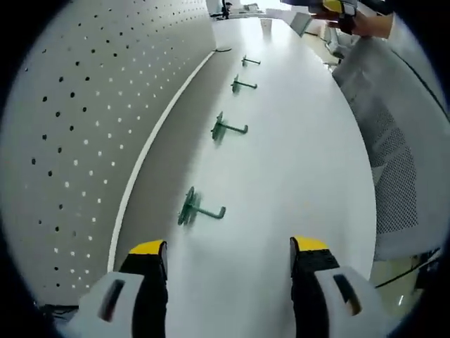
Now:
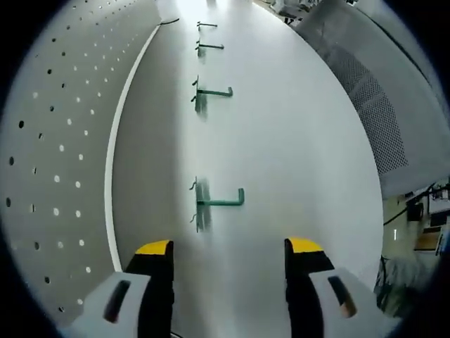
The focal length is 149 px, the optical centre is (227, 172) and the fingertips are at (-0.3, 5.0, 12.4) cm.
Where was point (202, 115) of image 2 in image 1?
[217, 143]
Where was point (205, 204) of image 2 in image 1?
[194, 209]
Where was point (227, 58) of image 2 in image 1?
[258, 97]
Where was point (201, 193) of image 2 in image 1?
[195, 201]
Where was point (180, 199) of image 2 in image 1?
[178, 200]
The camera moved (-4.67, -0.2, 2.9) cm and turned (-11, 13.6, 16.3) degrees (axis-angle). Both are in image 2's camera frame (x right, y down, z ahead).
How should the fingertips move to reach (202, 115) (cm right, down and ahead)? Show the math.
Same point in image 1: (217, 143)
Lens distortion: small
With the camera's turn undone = (217, 143) rotated by (11, -13.6, -16.3) degrees = (166, 119)
Parallax in x = 166 - 202 = -36 px
Pixels from centre = 166 - 227 = -61 px
Depth = (focal length * move right - pixels from centre * move ahead) / parallax = (149 * (-4.67) - (-61) * 2.9) / (-36) = (-695.83 - (-176.9)) / (-36) = -518.93 / (-36) = 14.4 cm
Right of the camera: about -2.6 cm
Down from the camera: about -5.9 cm
From the fingertips = (right, down, depth) - fingertips = (-2.6, -5.9, 14.4) - (-0.3, 5.0, 12.4) = (-2.3, -10.9, 2.0) cm
Between the fingers? no
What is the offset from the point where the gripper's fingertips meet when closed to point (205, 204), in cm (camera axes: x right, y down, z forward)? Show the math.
Same point in image 1: (194, 209)
Lens distortion: small
With the camera's turn undone = (194, 209) rotated by (11, -13.6, -16.3) degrees = (165, 195)
Parallax in x = 165 - 205 = -40 px
Pixels from centre = 165 - 227 = -62 px
Depth = (focal length * move right - pixels from centre * move ahead) / parallax = (149 * (-4.67) - (-62) * 2.9) / (-40) = (-695.83 - (-179.8)) / (-40) = -516.03 / (-40) = 12.9 cm
Right of the camera = (x - centre x) * depth / focal length = (205 - 227) * 12.9 / 149 = -1.9 cm
Down from the camera = (y - centre y) * depth / focal length = (204 - 172) * 12.9 / 149 = 2.8 cm
From the fingertips = (right, down, depth) - fingertips = (-1.9, 2.8, 12.9) - (-0.3, 5.0, 12.4) = (-1.6, -2.2, 0.5) cm
Between the fingers? no
